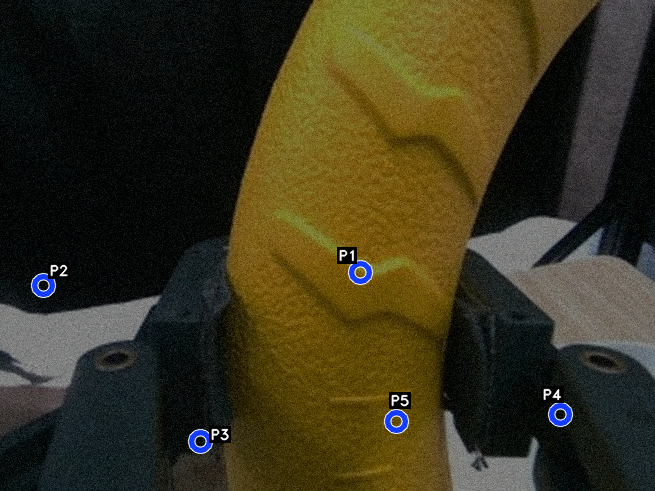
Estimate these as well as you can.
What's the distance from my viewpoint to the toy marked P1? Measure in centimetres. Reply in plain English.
That's 7.4cm.
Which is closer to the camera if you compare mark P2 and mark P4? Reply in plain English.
Mark P4 is nearer.
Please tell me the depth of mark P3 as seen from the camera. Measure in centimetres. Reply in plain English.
Maybe 7.6cm.
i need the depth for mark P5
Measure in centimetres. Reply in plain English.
8.2cm.
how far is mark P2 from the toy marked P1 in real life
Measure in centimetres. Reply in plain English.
I'd say 148.3cm.
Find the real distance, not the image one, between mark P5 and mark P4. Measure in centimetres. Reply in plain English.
Somewhere around 2.5cm.
